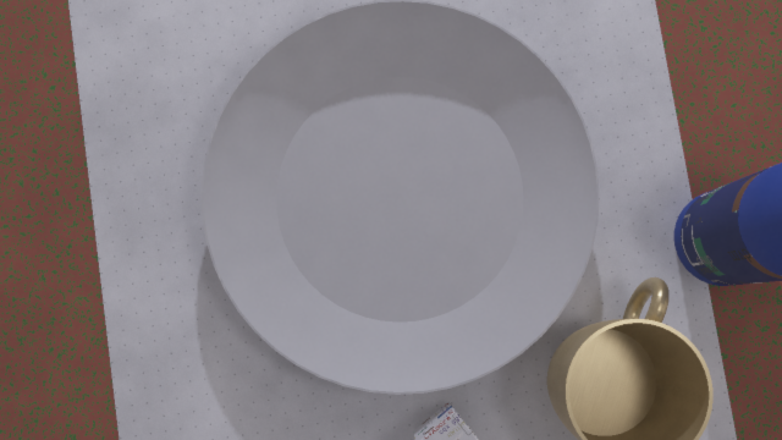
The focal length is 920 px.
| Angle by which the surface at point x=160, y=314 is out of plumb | 90 deg |
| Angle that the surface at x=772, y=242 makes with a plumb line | 26 deg |
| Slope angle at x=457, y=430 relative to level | 0 deg |
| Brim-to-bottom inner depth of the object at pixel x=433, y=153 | 3 centimetres |
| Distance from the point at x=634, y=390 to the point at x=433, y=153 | 21 centimetres |
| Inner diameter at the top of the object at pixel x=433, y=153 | 25 centimetres |
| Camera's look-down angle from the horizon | 84 deg |
